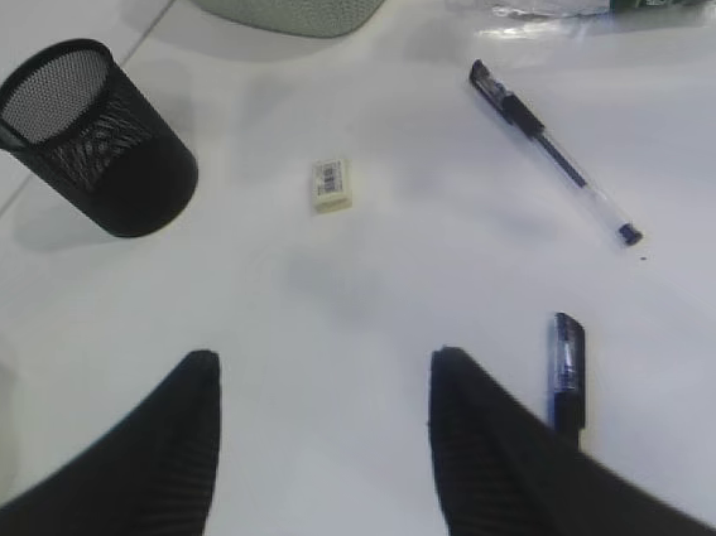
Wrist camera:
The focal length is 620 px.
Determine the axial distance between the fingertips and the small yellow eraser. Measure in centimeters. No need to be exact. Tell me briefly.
26 cm more.
